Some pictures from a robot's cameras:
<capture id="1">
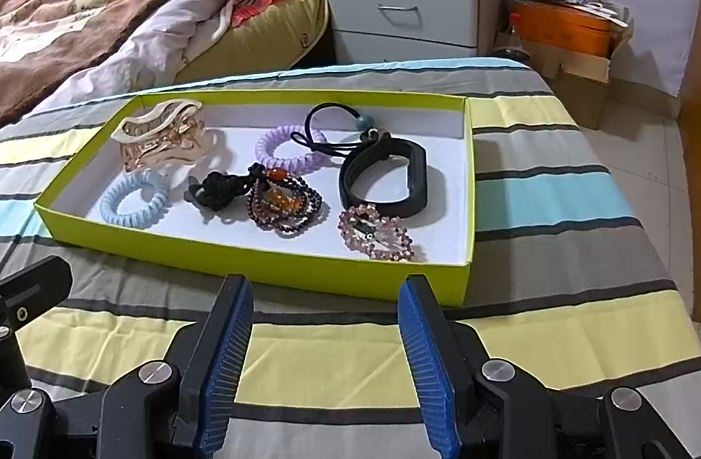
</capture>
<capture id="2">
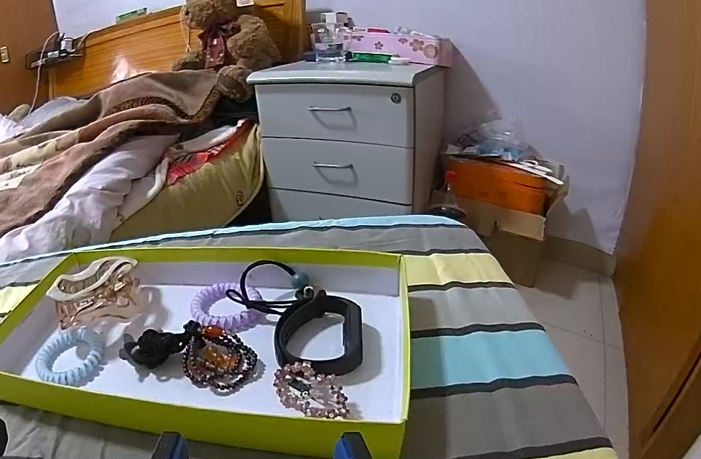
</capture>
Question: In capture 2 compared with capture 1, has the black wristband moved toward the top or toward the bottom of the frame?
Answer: Toward the bottom.

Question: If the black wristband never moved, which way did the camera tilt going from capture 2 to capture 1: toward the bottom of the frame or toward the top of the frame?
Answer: Toward the bottom of the frame.

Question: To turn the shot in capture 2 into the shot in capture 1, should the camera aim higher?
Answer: No.

